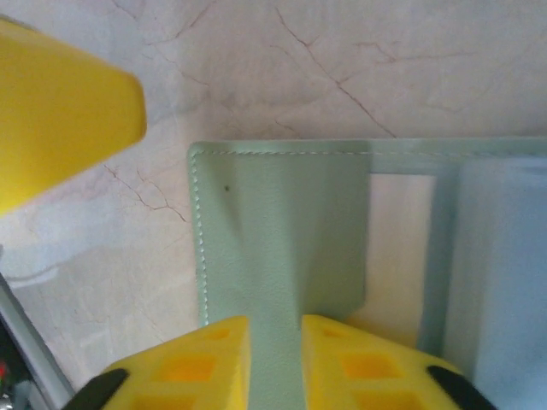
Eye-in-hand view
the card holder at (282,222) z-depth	10 centimeters
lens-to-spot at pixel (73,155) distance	6 centimeters
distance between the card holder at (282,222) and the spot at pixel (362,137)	3 centimeters
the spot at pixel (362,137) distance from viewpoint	8 centimeters
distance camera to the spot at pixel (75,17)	16 centimeters
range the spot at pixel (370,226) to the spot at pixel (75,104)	7 centimeters
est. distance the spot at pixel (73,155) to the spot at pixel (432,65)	8 centimeters
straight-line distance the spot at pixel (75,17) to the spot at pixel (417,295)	19 centimeters
